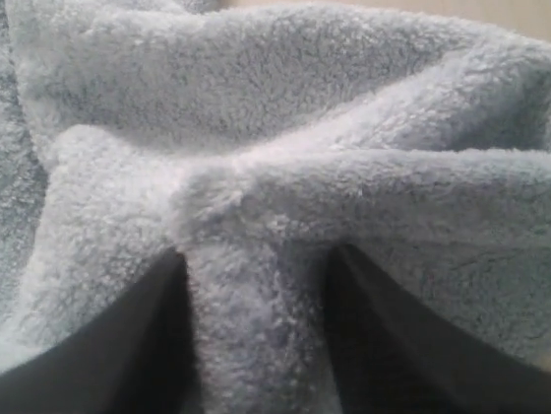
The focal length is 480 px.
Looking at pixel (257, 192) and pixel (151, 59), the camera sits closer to pixel (257, 192).
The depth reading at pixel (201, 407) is 10.2 cm.
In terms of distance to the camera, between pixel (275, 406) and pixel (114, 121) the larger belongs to pixel (114, 121).
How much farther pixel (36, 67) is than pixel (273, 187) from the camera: 5.6 cm.
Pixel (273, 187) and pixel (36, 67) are 11.0 cm apart.
